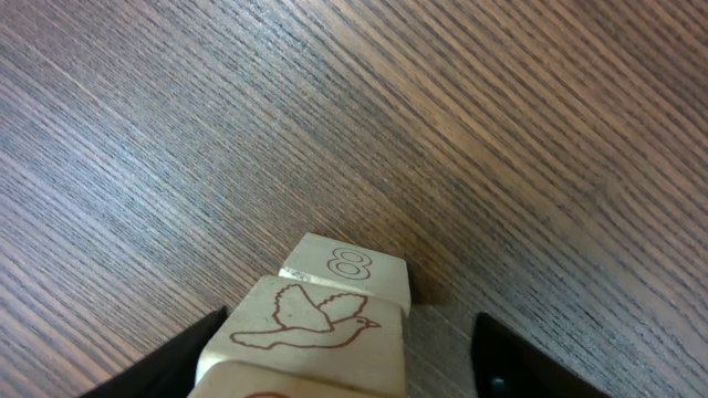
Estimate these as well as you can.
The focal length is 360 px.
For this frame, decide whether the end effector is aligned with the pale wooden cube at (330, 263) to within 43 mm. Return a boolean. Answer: True
